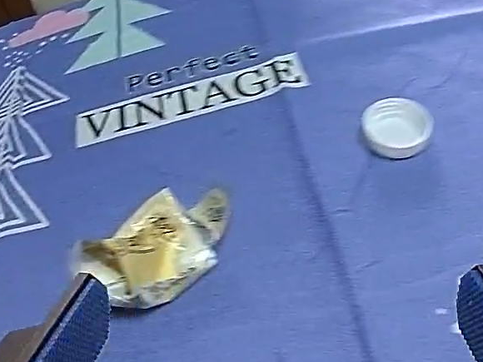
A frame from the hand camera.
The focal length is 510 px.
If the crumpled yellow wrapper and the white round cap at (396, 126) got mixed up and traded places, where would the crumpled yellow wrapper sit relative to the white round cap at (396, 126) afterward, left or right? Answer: Right.
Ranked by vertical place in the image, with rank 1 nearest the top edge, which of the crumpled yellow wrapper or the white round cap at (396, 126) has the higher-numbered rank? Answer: The crumpled yellow wrapper.
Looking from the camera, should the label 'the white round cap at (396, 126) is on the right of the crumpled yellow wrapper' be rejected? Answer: No.
